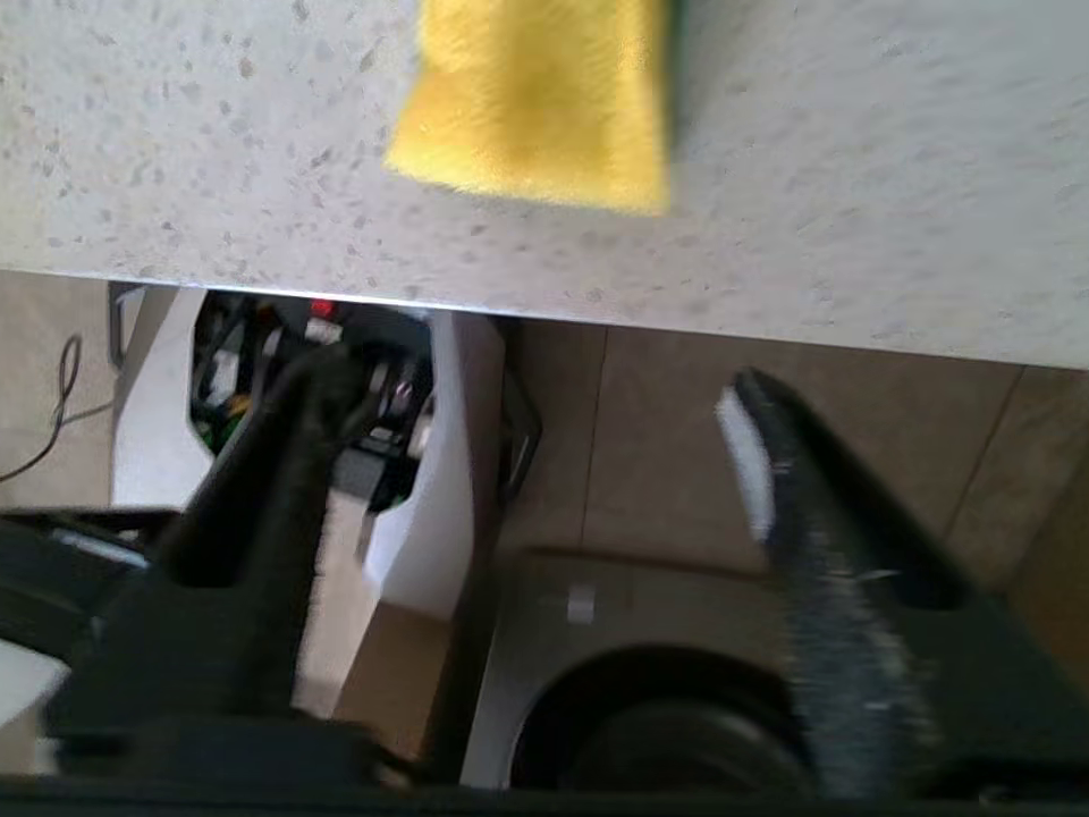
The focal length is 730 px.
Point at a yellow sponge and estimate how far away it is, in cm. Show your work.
Pixel: (533, 117)
Endpoints: (405, 107), (666, 107)
Apparent size = 666 - 405 = 261 px
Physical size: about 5.3 cm
Depth = focal length * physical size / apparent size = 730 * 5.3 / 261 = 14.8 cm
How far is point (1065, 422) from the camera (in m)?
1.057
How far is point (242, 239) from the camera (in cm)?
19.1
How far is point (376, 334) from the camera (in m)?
1.058
